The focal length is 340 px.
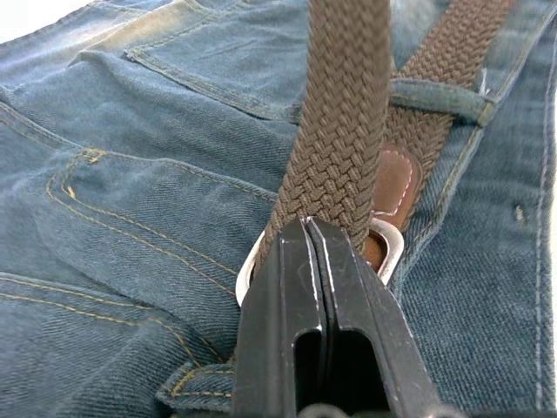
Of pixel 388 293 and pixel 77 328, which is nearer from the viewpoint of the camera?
pixel 388 293

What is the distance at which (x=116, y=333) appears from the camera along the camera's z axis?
105 millimetres

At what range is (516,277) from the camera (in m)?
0.103

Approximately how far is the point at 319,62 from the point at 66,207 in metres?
0.124

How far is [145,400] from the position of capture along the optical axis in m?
0.082

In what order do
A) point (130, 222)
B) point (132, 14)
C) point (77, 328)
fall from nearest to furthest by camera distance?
point (77, 328)
point (130, 222)
point (132, 14)

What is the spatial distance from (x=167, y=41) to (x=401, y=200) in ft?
0.779

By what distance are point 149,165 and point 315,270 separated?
117mm

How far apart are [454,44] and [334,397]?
152mm

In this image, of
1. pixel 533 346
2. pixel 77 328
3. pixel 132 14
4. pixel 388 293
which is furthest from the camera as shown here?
pixel 132 14

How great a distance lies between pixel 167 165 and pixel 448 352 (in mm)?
130

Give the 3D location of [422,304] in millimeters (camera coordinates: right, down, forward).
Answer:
(43, 29, 101)

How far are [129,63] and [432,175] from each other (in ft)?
0.714

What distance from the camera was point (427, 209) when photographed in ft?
0.372

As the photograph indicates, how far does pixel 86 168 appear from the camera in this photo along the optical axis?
6.60 inches

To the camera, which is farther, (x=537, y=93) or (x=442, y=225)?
(x=537, y=93)

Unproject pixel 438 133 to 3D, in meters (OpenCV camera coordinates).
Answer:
(0.060, -0.028, 0.126)

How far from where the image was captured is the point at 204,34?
0.880ft

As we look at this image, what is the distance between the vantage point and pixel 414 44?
17.1 centimetres

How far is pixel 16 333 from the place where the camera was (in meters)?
0.113

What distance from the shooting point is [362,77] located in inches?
3.99

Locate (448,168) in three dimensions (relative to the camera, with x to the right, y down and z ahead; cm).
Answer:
(6.2, -1.5, 12.3)
